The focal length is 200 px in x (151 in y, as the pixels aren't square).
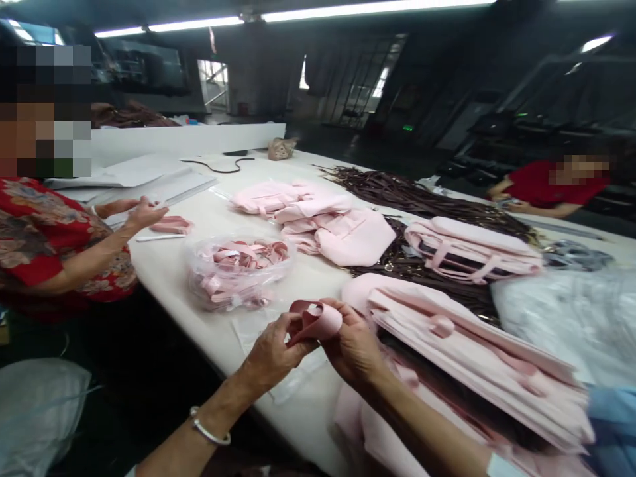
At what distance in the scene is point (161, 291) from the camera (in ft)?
1.803

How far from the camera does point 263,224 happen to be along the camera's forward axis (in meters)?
0.857

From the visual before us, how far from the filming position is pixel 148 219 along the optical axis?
47.1cm

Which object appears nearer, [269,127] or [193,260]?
[193,260]

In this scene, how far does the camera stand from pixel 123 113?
4.577 feet

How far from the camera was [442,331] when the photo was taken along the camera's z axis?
1.369 feet

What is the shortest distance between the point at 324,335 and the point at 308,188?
1.002m

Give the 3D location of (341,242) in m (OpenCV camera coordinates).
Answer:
(0.079, 0.019, 0.780)

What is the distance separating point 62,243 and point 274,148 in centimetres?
158.4

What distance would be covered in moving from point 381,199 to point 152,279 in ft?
4.039

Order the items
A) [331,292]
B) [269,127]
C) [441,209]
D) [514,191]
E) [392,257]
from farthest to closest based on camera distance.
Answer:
[514,191] → [269,127] → [441,209] → [392,257] → [331,292]

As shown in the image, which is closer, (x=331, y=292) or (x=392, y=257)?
(x=331, y=292)

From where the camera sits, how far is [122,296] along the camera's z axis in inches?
20.39

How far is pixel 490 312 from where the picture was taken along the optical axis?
733mm

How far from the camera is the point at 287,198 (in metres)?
0.958

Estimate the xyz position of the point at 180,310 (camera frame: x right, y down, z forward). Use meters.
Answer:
(-0.384, 0.268, 0.520)

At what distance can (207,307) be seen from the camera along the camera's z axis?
0.518m

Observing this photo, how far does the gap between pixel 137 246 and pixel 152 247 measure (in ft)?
0.163

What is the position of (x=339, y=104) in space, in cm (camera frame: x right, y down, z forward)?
(67.5, -588.8, 669.9)

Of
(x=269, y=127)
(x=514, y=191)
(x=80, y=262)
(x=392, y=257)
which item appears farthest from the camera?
(x=514, y=191)

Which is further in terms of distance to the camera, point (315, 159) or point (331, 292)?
point (315, 159)

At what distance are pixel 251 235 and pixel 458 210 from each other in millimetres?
1098

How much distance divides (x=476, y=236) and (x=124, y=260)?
3.589ft
